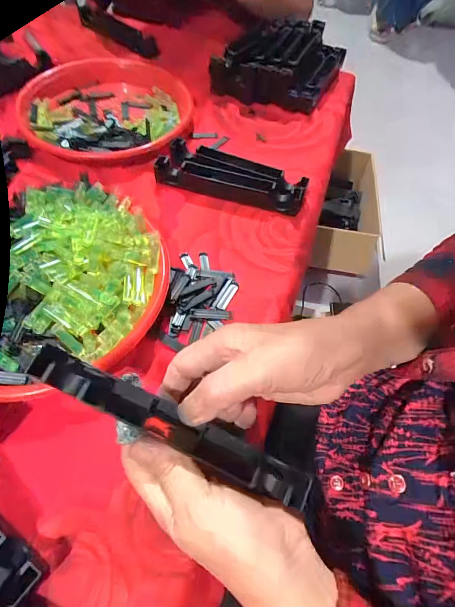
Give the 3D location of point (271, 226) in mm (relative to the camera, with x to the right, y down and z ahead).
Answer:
(57, -100, 465)

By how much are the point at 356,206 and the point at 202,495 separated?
1089 millimetres

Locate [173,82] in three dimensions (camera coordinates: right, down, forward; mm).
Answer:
(-88, -360, 584)

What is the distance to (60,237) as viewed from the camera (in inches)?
14.60

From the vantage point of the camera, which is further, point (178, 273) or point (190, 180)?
point (190, 180)

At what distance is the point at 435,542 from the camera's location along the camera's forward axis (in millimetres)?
232

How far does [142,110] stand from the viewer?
550 mm

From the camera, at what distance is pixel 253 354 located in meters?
0.220

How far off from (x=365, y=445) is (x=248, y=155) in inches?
17.91

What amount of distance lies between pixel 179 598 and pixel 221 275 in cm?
29.3

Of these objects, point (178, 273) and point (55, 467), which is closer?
point (55, 467)

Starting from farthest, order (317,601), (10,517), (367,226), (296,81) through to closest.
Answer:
(367,226), (296,81), (10,517), (317,601)

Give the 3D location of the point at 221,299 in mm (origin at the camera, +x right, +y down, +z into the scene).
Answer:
(-6, -5, 398)

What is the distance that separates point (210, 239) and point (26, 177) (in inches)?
10.43

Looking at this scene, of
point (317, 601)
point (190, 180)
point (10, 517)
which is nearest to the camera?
point (317, 601)

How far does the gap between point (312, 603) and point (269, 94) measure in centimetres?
69.3

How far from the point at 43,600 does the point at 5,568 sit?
4.3 cm

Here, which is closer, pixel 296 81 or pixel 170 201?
pixel 170 201

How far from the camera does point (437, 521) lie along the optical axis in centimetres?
23.9

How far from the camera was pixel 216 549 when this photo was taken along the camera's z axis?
0.673 ft

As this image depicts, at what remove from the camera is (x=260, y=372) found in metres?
0.213

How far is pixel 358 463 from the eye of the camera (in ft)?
1.029

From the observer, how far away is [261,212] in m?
0.474
